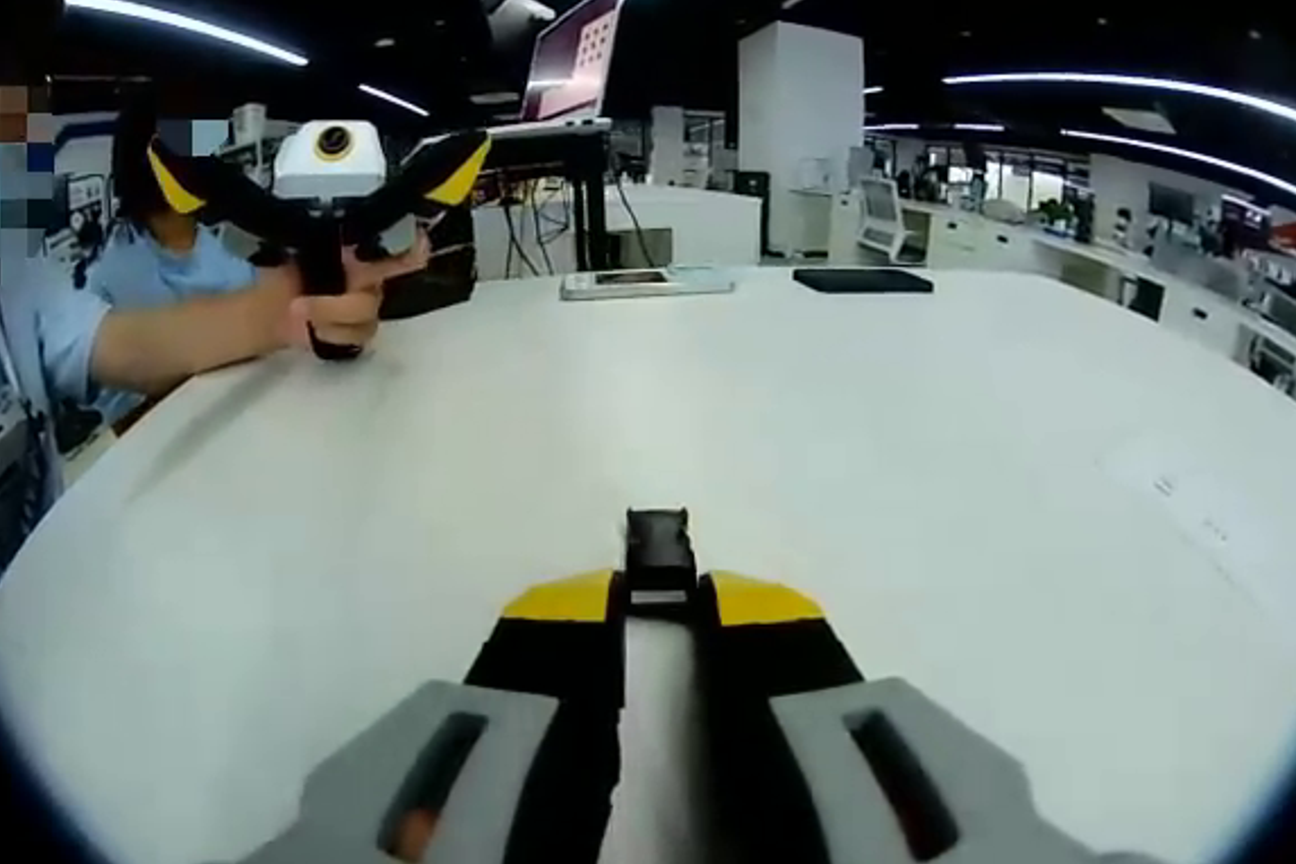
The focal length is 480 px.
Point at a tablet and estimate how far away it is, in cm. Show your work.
Position in the image: (643, 283)
Endpoints: (559, 287), (733, 278)
Size in the image = sqrt((733 - 559)^2 + (287 - 278)^2) = 174 px
Actual size: about 16.4 cm
Depth = focal length * actual size / size in the image = 480 * 16.4 / 174 = 45.2 cm
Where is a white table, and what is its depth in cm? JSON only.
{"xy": [964, 507], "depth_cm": 14.5}
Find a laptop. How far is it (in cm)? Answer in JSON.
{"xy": [577, 55], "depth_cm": 63.8}
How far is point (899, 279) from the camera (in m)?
0.491
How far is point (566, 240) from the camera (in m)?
1.757
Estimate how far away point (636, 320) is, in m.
0.356
